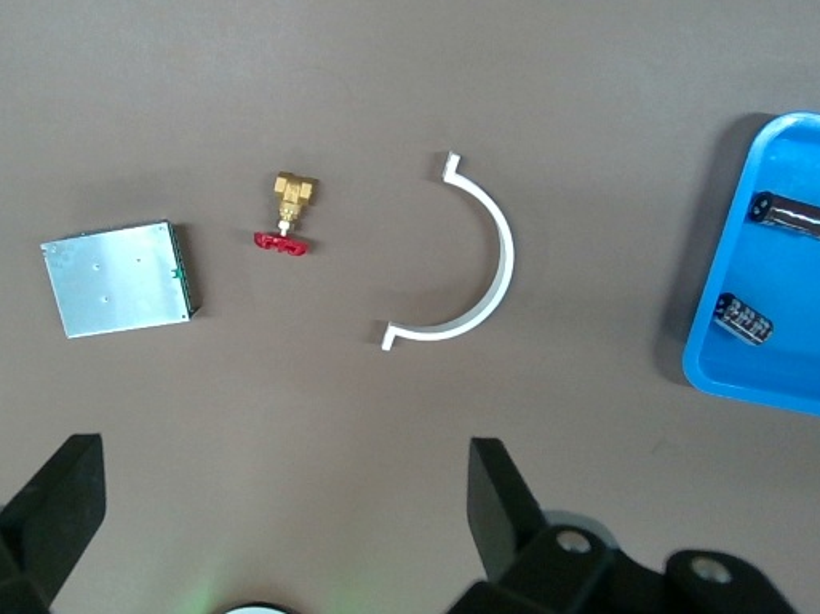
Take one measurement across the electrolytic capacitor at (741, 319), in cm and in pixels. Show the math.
True span ≈ 5.2 cm
Opposite edges: (717, 303), (767, 337)
Span in the image = √((767 − 717)² + (337 − 303)²) = 60 px
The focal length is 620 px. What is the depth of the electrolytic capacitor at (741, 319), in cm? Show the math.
Distance = focal length × true span / span in the image = 620 × 5.2 / 60 = 53.7 cm
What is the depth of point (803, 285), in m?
0.573
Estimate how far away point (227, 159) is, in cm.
59.8
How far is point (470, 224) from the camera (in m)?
0.591
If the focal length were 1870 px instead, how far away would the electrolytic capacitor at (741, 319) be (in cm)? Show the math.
Distance = focal length × true span / span in the image = 1870 × 5.2 / 60 = 162.1 cm
